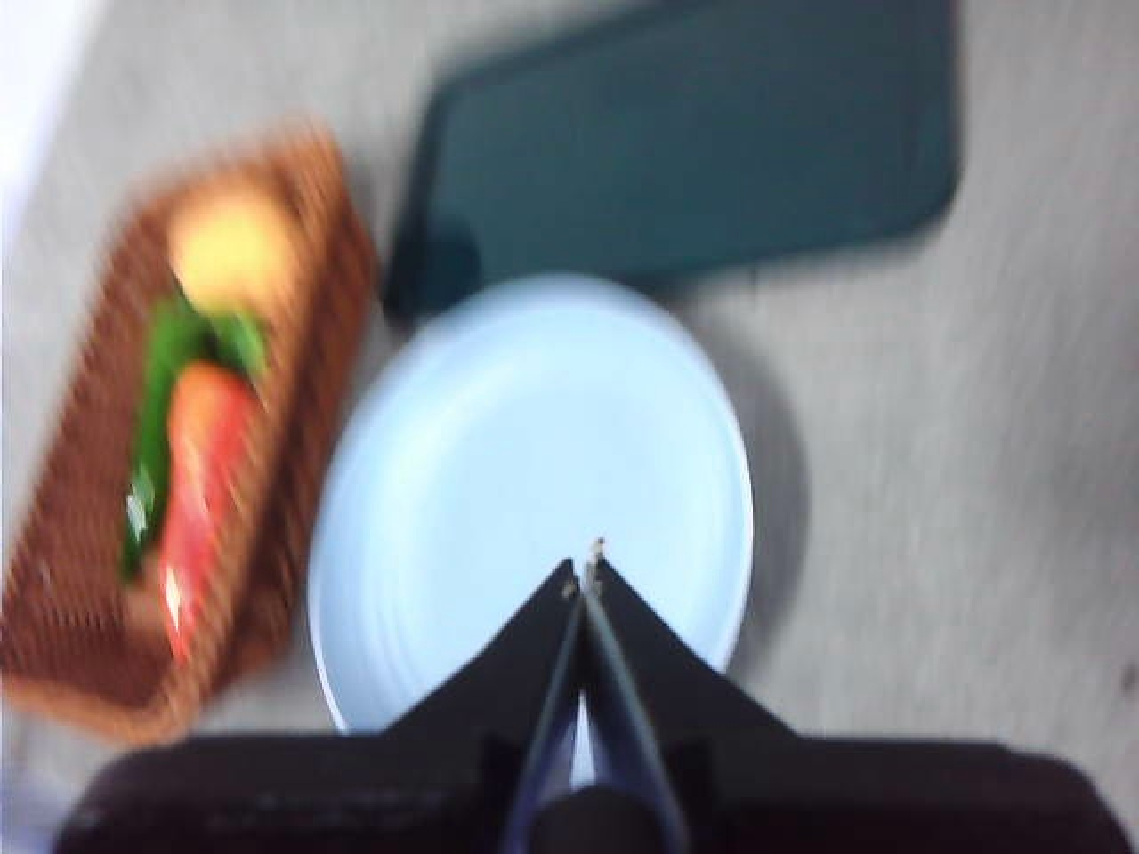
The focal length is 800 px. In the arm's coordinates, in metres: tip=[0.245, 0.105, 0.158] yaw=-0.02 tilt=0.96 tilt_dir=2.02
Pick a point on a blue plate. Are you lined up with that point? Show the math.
Blue plate: pixel (536, 481)
Spot straight below the gripper: (855, 715)
Gap right in the picture ≈ -0.114 m
Gap up in the picture ≈ 0.094 m
Picture right, in the arm's axes = (cos(yaw), sin(yaw)) = (cos(-0.02), sin(-0.02)) = (1.000, -0.020)
Picture up, in the arm's axes = (-sin(yaw), cos(yaw)) = (0.020, 1.000)
Move = gap right * picture right + gap up * picture up = -0.114 * (1.000, -0.020) + 0.094 * (0.020, 1.000) = (-0.112, 0.096) m
New position = tip + move = (0.245, 0.105) + (-0.112, 0.096) = (0.133, 0.201) m
Distance to move = sqrt((-0.112)^2 + 0.096^2) = 0.148 m
Lined up (within 0.02 m)? 0.148 >= 0.02, so no
